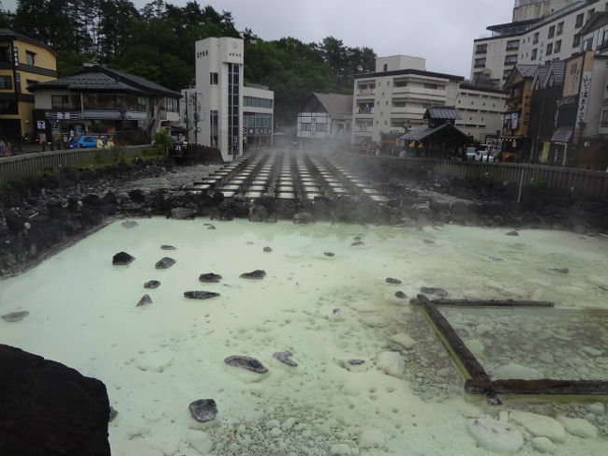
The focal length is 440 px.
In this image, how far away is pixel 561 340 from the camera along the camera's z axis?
706 cm

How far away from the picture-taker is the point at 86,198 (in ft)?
52.3

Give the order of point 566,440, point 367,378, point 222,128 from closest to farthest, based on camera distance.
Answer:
point 566,440
point 367,378
point 222,128

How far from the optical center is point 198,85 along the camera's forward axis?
40.3 metres

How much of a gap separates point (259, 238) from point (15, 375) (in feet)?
34.4

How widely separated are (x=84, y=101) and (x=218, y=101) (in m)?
11.5

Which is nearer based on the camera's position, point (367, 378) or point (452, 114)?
point (367, 378)

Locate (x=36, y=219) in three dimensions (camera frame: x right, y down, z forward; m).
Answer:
(-7.98, -0.25, 13.05)

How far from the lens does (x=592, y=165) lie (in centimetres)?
2614

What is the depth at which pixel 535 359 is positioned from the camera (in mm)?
6410

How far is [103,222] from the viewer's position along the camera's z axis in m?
15.0

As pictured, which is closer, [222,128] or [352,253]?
[352,253]

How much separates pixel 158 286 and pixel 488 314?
6.45m

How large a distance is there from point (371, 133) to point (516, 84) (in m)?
23.3

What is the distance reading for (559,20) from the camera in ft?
157

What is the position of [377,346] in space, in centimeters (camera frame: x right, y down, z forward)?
(111, 181, 669)

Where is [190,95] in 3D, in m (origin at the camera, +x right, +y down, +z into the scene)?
(-11.00, -12.82, 42.55)

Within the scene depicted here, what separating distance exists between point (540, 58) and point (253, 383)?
197 feet

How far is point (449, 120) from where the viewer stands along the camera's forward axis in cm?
3214

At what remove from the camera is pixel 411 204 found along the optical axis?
19318 millimetres

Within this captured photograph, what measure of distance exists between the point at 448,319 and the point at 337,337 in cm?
211

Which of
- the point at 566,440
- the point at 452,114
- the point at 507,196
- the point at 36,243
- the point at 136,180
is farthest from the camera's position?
the point at 452,114

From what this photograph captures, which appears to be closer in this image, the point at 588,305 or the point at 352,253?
the point at 588,305
